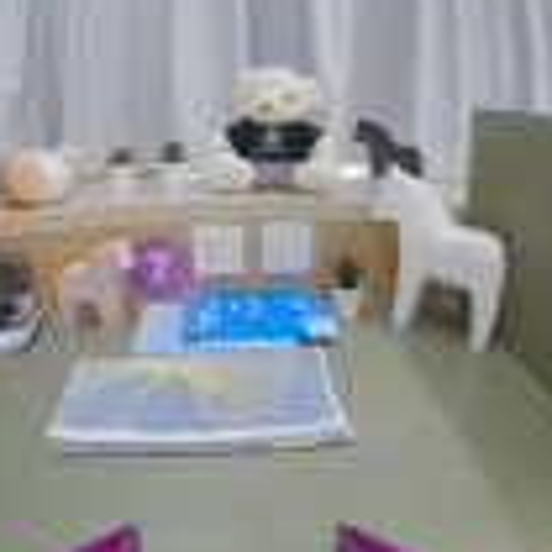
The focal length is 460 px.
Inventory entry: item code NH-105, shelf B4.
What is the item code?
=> The item code is NH-105.
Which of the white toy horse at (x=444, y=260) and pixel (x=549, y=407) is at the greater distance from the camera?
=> Out of the white toy horse at (x=444, y=260) and pixel (x=549, y=407), the one further from the camera is the white toy horse at (x=444, y=260).
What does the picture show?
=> A green desk with a folded blue and yellow cloth, blue items and horse figures, below a ledge with a white teddy bear, small plants and other toys in front of pale curtains.
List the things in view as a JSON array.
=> ["white teddy bear", "white horse figure", "pink horse figure", "dark horse figure", "round orange and cream toy", "small potted plants", "purple disc", "wall sockets", "blue flat items", "folded blue and yellow cloth", "stacked books", "green desk", "curtains"]
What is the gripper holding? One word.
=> Nothing
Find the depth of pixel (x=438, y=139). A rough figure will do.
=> As far as I can tell, pixel (x=438, y=139) is 1.28 m from the camera.
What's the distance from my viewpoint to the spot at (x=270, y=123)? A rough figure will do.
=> The depth of the spot at (x=270, y=123) is 0.81 m.
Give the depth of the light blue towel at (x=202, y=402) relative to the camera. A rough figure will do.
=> The light blue towel at (x=202, y=402) appears at a camera distance of 0.53 m.
